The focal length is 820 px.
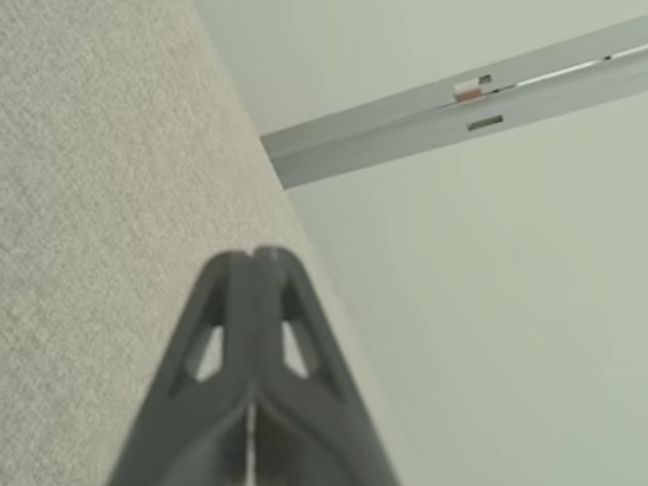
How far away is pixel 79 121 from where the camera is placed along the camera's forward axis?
0.949 feet

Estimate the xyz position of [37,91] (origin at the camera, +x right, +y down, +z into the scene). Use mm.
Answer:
(-97, -52, 267)

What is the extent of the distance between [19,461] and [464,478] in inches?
38.69

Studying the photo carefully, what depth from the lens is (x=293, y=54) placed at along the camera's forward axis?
794 millimetres

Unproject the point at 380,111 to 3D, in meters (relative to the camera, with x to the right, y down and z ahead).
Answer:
(0.056, -0.133, 0.826)

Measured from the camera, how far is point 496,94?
2.645ft

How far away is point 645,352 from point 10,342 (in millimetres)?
876

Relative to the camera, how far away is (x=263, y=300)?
0.089 meters

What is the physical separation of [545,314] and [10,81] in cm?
79.5

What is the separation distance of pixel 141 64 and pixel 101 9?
3.1 cm

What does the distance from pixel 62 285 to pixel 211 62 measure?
217 mm

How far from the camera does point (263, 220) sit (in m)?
0.459

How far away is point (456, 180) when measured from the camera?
0.866m

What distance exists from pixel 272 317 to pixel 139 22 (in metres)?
0.302

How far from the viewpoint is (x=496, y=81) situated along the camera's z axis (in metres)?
0.799

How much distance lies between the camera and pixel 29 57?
26.7 centimetres

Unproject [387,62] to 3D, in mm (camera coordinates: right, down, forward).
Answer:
(61, -175, 795)

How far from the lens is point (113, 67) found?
1.056 feet
